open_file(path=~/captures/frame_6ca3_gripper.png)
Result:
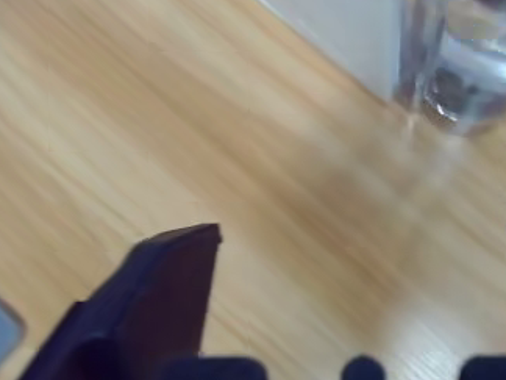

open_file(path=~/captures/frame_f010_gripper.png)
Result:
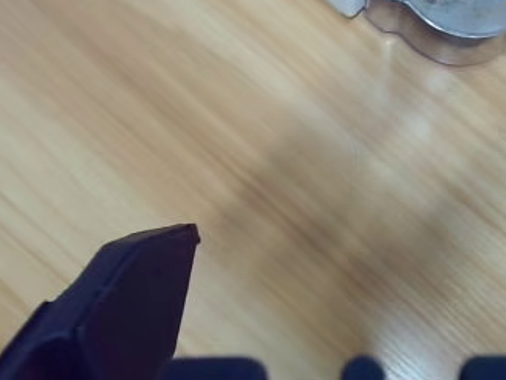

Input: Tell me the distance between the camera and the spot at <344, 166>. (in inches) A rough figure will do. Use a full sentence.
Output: Along the camera's viewing axis, the spot at <344, 166> is 9 inches out.
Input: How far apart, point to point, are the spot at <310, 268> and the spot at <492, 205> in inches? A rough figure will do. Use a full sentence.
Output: Taking depth into account, the spot at <310, 268> and the spot at <492, 205> are 4 inches apart.
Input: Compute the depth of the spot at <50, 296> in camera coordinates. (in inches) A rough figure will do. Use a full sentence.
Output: The spot at <50, 296> is at a depth of 9 inches.
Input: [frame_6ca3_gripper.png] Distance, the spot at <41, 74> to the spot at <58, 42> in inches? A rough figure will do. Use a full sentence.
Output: The spot at <41, 74> and the spot at <58, 42> sit about 1 inch from each other.
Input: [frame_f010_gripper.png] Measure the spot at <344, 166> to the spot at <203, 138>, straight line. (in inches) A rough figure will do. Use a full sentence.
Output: A straight line from the spot at <344, 166> to the spot at <203, 138> would be 3 inches long.
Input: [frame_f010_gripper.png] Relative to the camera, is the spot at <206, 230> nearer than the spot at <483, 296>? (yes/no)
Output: No
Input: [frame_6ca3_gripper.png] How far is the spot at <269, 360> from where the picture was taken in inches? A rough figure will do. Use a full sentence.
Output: The spot at <269, 360> is at a depth of 12 inches.
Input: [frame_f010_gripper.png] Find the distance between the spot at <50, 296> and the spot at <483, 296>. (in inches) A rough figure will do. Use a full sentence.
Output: A string stretched from the spot at <50, 296> to the spot at <483, 296> would measure 8 inches.
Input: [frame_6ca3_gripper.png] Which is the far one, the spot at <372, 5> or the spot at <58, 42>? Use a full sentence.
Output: Between the spot at <58, 42> and the spot at <372, 5>, the one that lies farther from the camera is the spot at <58, 42>.
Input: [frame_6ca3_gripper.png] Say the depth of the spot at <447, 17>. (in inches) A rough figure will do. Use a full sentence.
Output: The distance from the camera to the spot at <447, 17> comes out to 7 inches.
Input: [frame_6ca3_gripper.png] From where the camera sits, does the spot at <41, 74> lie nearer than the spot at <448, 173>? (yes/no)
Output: No
